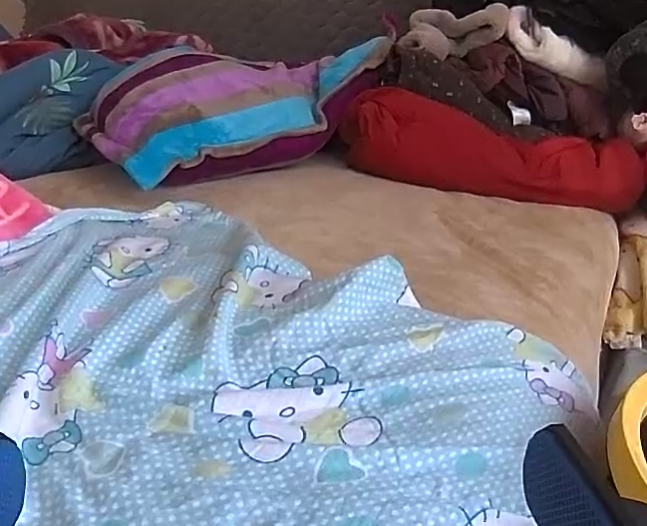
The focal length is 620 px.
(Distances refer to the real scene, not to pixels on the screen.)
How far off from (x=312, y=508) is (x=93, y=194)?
2.040 feet

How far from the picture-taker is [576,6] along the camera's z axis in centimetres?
98.8

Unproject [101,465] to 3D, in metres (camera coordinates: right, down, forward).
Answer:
(-0.120, 0.111, 0.306)

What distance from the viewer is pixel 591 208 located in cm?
95.4

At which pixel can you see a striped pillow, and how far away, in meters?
(206, 107), 0.841 meters

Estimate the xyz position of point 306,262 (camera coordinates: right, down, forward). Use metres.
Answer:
(-0.017, -0.001, 0.625)

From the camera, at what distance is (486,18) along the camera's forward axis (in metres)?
1.009

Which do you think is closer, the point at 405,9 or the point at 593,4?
the point at 593,4

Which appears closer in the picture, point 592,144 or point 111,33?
point 592,144

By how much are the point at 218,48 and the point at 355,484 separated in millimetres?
1651

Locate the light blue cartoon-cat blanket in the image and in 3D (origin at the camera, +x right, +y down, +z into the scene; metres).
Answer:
(166, 398), at (-0.100, 0.088, 0.381)

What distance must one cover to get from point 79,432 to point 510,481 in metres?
0.254

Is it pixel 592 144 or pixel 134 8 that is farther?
pixel 134 8

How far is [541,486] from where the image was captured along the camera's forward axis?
0.107 metres

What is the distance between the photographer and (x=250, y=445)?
34.1cm

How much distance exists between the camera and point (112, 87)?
0.874 meters

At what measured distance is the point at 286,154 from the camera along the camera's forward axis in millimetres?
942

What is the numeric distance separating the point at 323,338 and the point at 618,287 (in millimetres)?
694

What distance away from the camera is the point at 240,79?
914mm

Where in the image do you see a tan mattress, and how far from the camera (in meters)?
(368,227), 0.747 meters
